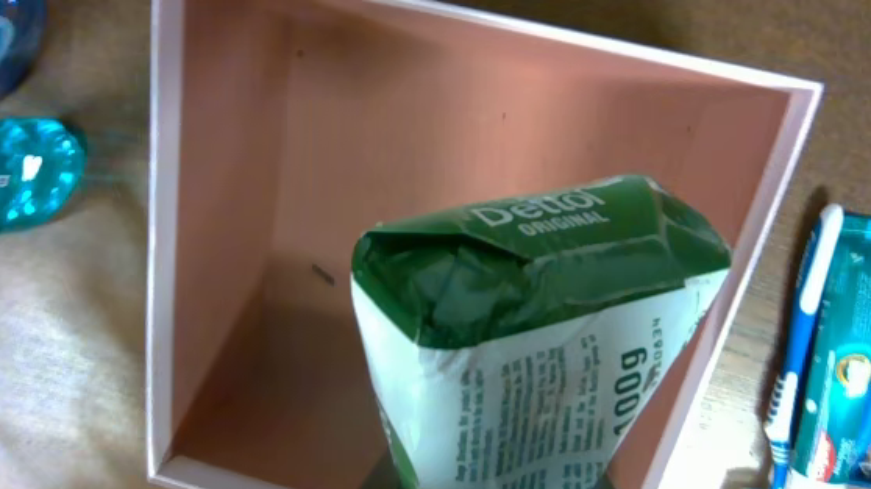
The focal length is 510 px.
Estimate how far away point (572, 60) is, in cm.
19.2
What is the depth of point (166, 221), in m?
0.175
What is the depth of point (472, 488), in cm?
6.4
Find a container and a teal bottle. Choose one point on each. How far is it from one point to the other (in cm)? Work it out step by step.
Container: at (356, 114), depth ≈ 24.1 cm
Teal bottle: at (22, 153), depth ≈ 24.0 cm
Offset across the image ≈ 16.1 cm
Depth offset = 24.1 − 24.0 = 0.1 cm
Total distance = √(offset across the image² + depth offset²) = √(16.1² + 0.1²) = 16.1 cm
